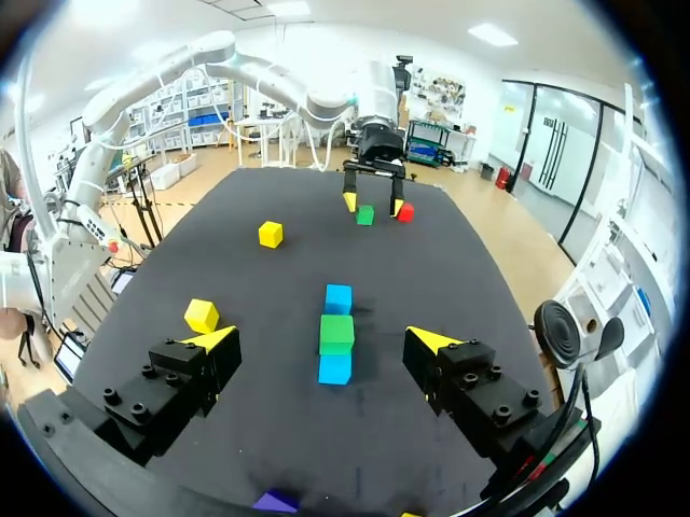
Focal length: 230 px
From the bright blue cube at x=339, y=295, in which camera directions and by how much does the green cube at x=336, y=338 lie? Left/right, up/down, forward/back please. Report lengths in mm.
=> Left 5 millimeters, down 24 millimeters and back 77 millimeters.
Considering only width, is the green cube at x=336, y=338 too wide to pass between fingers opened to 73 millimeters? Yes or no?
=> No.
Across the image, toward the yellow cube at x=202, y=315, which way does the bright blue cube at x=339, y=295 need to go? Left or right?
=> Left.
